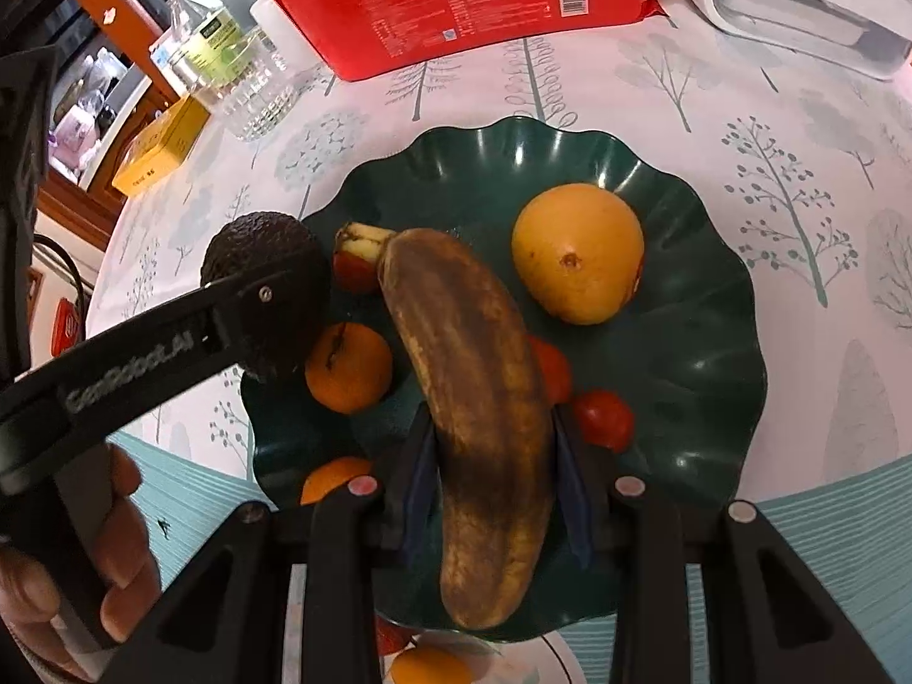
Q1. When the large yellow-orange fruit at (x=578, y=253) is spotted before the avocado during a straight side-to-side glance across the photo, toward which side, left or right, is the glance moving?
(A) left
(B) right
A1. A

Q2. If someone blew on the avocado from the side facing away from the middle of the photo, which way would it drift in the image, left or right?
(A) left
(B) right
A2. B

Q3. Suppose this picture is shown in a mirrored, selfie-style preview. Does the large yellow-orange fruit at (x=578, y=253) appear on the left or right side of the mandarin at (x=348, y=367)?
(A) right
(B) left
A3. B

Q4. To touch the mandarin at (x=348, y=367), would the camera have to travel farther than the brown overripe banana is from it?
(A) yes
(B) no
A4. A

